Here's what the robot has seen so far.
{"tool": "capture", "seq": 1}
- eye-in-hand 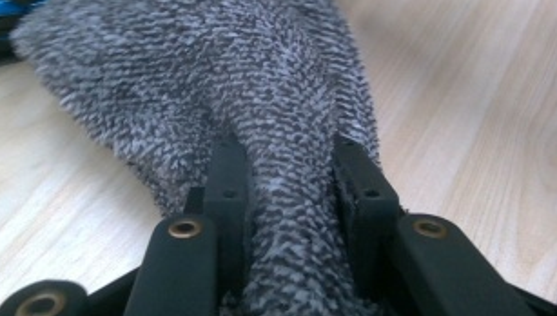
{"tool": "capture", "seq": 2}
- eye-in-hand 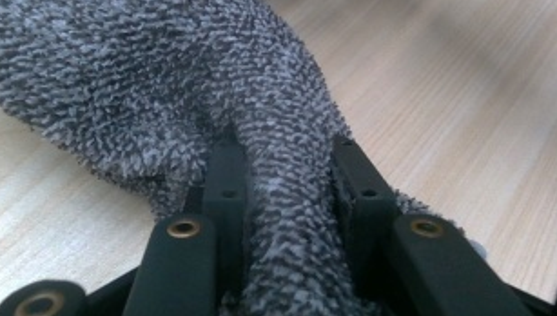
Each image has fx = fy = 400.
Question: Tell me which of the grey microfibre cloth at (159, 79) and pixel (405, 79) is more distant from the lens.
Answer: pixel (405, 79)

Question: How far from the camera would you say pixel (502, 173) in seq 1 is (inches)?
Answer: 6.9 inches

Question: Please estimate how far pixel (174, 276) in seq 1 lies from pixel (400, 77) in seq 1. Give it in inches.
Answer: 6.1 inches

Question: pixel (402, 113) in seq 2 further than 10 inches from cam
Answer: no

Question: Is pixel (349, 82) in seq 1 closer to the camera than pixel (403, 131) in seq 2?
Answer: yes

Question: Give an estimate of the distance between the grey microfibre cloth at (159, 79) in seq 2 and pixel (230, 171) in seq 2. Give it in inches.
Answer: 1.1 inches

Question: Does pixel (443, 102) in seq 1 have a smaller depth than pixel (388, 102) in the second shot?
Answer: no

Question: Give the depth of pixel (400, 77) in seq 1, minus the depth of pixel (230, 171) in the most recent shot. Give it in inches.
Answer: 4.1 inches

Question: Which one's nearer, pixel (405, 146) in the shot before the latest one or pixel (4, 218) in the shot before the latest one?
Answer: pixel (4, 218) in the shot before the latest one

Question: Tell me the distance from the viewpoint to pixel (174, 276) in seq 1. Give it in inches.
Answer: 2.2 inches

